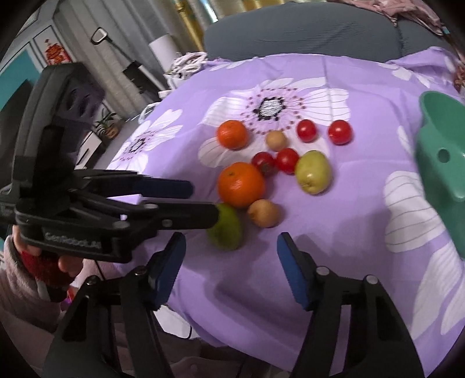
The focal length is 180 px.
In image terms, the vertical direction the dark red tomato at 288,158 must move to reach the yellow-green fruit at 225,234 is down.
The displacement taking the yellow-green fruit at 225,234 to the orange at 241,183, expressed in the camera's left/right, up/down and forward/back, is 1.3 centimetres to the right, 4.1 centimetres up and 1.4 centimetres forward.
